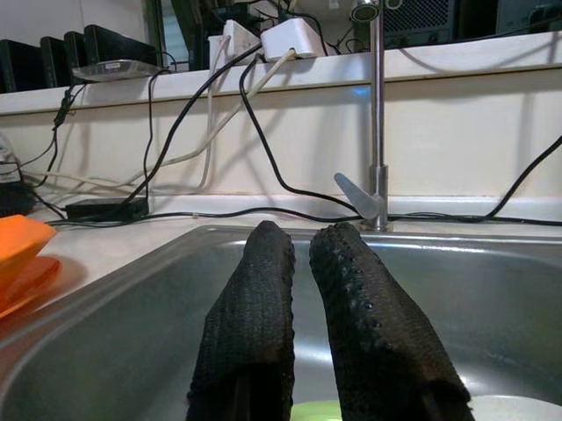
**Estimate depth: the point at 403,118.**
Roughly 486 mm.

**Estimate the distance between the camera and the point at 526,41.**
Roughly 405 mm.

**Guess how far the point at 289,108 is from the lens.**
Roughly 534 mm.

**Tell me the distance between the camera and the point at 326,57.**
Roughly 475 mm.

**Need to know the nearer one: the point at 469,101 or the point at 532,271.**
The point at 532,271.

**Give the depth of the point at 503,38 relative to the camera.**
Roughly 410 mm.

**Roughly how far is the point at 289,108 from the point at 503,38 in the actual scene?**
Roughly 282 mm.

